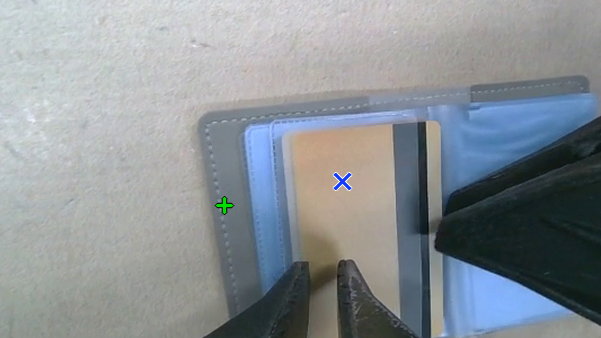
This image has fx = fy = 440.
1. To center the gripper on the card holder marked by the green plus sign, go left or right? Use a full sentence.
The card holder marked by the green plus sign is positioned to the gripper's left.
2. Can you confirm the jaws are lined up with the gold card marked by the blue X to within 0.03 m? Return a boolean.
true
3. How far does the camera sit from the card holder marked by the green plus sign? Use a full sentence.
In this image, the depth of the card holder marked by the green plus sign is roughly 0.149 m.
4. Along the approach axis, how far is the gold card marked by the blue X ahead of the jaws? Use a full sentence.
Along where the gripper points, the separation between its tips and the gold card marked by the blue X is 0.027 m.
